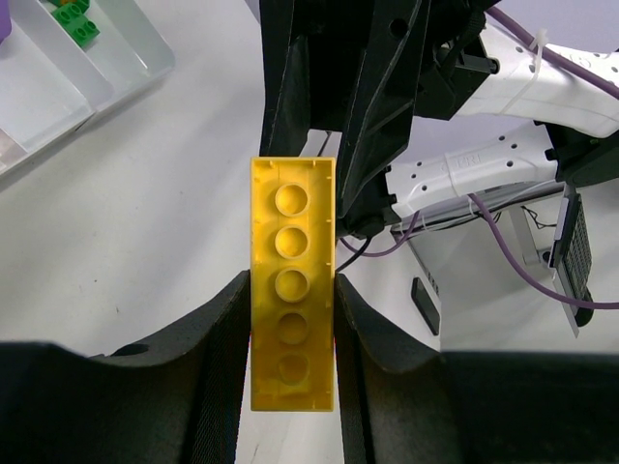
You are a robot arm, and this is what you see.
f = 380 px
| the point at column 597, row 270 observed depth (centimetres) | 97.5 |
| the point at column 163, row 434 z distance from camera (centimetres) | 6.2 |
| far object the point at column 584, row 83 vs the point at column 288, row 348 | point at column 584, row 83 |
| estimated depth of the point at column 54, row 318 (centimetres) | 27.8 |
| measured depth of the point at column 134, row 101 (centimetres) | 39.3 |
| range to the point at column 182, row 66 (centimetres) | 46.7 |
